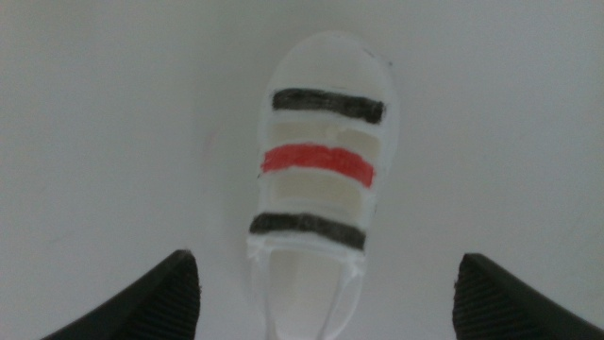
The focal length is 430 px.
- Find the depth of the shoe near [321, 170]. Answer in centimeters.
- 14.8 centimeters
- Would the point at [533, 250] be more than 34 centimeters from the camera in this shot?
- Nope
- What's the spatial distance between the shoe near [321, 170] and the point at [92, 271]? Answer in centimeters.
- 13.5 centimeters
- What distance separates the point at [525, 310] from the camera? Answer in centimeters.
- 8.6 centimeters
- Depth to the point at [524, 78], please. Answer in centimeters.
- 17.3 centimeters
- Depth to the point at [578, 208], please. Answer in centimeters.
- 17.8 centimeters
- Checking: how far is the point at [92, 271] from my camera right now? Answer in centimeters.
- 21.0 centimeters
